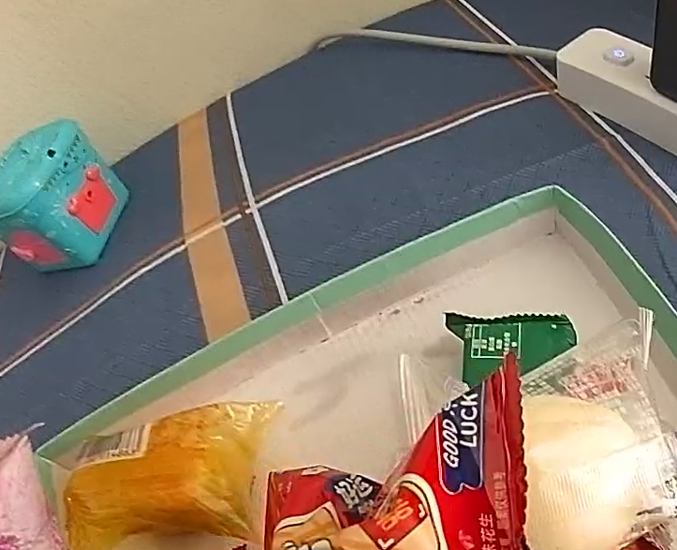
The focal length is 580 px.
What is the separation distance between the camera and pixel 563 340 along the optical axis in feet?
0.660

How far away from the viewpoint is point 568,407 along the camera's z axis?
0.463 feet

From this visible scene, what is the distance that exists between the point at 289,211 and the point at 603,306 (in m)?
0.176

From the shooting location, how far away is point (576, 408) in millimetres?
140

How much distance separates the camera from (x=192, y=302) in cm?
31.2

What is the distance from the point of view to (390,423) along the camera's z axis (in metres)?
0.231

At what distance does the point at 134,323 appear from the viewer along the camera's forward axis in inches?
12.62

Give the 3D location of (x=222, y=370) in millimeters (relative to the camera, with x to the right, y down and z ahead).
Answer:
(-54, 43, 261)

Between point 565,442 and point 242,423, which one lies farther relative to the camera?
point 242,423

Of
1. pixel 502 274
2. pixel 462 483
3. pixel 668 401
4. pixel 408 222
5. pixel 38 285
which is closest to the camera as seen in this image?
pixel 462 483

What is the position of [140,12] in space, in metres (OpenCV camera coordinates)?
(-0.146, -0.202, 0.382)

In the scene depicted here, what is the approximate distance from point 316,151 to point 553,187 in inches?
6.26

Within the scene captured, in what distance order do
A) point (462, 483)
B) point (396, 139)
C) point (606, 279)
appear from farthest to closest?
point (396, 139)
point (606, 279)
point (462, 483)

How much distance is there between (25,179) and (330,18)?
0.253 metres

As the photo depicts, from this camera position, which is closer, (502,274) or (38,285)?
(502,274)

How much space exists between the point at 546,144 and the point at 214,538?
0.257 meters

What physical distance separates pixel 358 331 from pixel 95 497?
137 mm

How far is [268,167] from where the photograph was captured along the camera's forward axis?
0.358 meters

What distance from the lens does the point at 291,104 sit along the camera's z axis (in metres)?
0.399

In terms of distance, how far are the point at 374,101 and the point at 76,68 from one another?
227 millimetres

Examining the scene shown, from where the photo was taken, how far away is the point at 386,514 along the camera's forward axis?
3.60 inches

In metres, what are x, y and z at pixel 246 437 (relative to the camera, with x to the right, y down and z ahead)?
(-0.038, 0.064, 0.224)

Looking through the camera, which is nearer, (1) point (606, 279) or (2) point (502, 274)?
(1) point (606, 279)
